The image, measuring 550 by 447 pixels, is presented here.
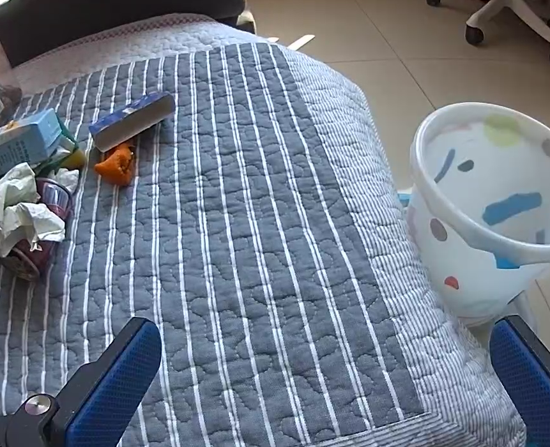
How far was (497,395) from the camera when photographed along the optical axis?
0.809ft

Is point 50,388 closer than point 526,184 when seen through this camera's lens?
Yes

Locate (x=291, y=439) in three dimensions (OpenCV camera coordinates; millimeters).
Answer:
(7, 139, 226)

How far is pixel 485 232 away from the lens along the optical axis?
25.7 cm

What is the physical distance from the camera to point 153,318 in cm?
28.2

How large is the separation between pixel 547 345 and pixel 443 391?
407 mm

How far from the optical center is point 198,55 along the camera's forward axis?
49.1cm

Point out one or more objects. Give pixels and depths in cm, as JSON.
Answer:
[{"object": "bin", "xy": [499, 199], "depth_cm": 42.1}, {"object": "quilt", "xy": [230, 239], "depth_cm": 32.4}, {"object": "paper", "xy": [20, 211], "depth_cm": 27.0}]

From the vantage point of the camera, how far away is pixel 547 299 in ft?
1.758

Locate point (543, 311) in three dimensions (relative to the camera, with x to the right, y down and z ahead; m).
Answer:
(0.433, 0.151, 0.523)

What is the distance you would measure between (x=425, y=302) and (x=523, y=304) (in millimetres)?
241

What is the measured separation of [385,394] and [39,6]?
761mm

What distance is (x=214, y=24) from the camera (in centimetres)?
56.3

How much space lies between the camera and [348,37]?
1065 mm

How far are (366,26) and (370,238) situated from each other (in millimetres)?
1048

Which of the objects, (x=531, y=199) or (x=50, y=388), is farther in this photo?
(x=531, y=199)

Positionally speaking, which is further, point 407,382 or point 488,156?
point 488,156

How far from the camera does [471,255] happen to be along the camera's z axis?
0.962ft
